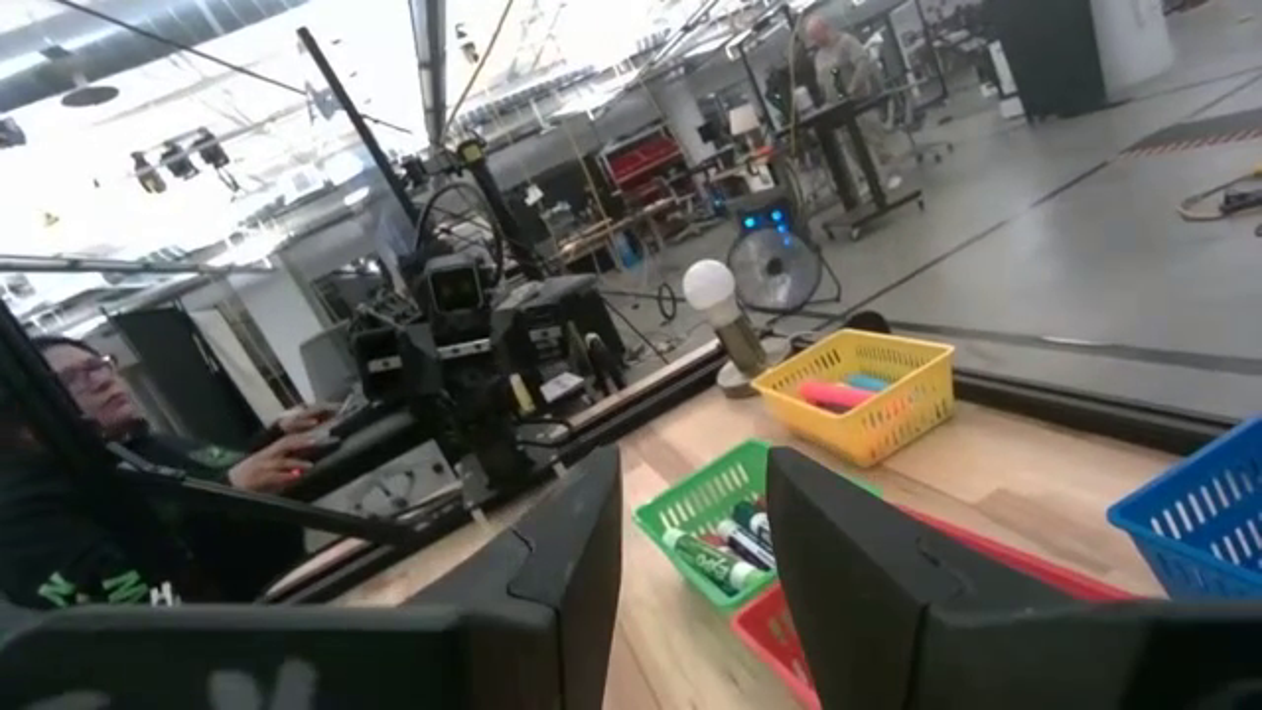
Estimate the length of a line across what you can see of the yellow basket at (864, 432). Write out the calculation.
Real size ~ 13.9 cm
Edges: (794, 432), (949, 345)
Apparent size = sqrt((949 - 794)**2 + (432 - 345)**2) = 178 px
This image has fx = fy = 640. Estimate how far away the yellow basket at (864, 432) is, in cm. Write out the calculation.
Distance from the camera = focal length * real size / apparent size = 640 * 13.9 / 178 = 50.0 cm
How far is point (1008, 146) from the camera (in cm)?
495.9
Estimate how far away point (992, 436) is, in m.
0.445
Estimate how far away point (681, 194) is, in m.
4.469
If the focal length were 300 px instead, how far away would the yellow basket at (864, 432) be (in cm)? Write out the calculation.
Distance from the camera = focal length * real size / apparent size = 300 * 13.9 / 178 = 23.4 cm
